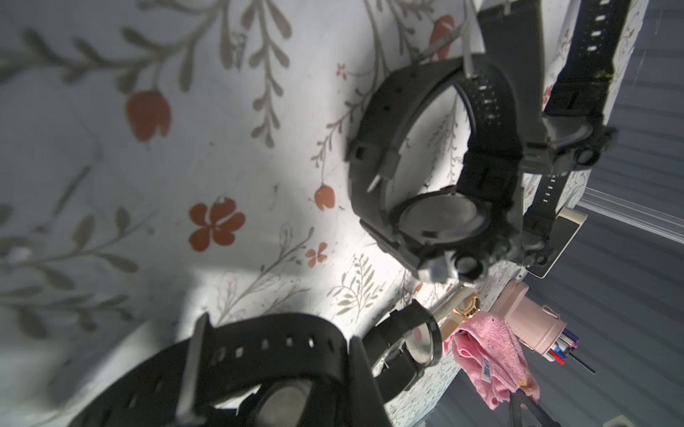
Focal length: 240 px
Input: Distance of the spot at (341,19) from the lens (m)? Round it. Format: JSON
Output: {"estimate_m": 0.07}
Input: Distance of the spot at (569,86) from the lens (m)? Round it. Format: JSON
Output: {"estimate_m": 0.15}
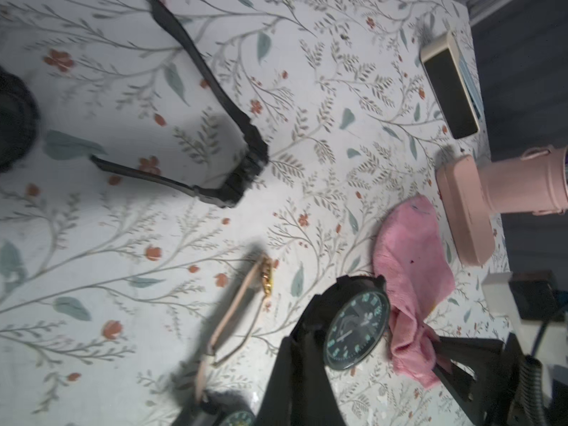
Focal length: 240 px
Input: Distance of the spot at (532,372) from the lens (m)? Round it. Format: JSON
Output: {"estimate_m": 0.17}
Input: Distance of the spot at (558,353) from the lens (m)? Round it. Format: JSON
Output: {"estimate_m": 0.18}
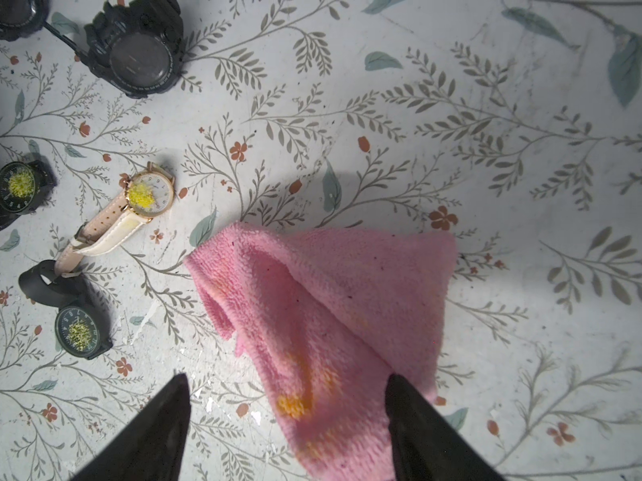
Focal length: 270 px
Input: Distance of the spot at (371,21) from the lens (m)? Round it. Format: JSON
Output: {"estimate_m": 0.17}
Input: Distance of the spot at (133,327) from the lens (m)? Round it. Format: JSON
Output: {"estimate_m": 0.20}
